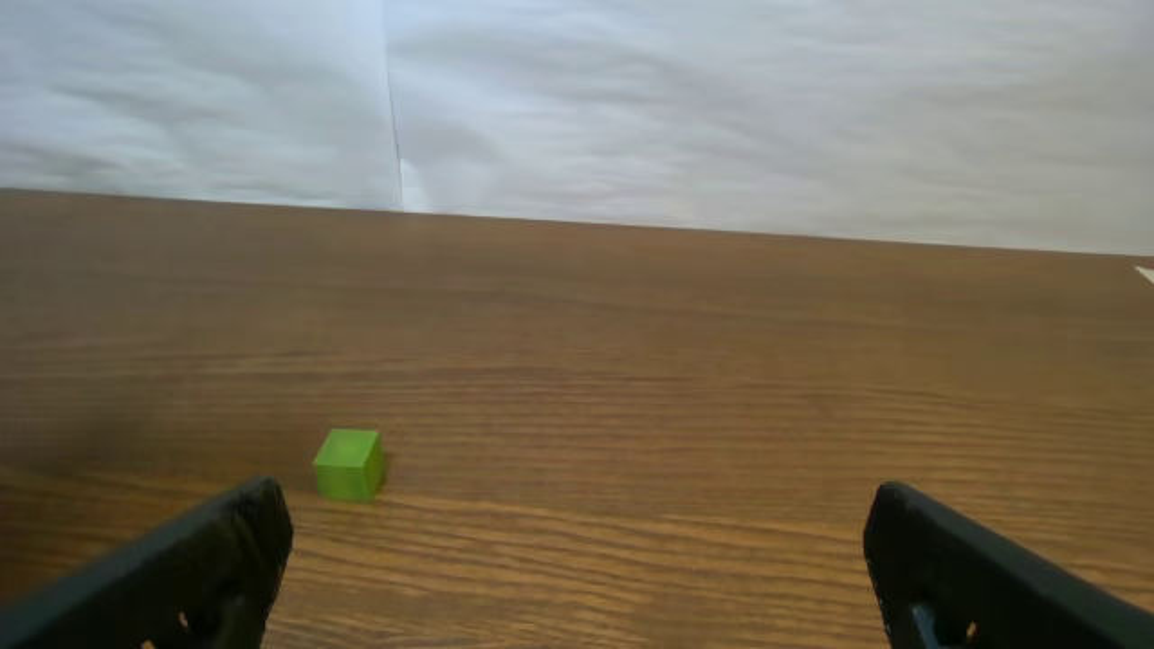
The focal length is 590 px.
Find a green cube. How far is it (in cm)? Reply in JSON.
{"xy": [350, 464], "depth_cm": 30.1}
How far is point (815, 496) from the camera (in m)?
0.329
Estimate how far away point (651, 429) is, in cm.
37.1
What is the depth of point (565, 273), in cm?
54.8
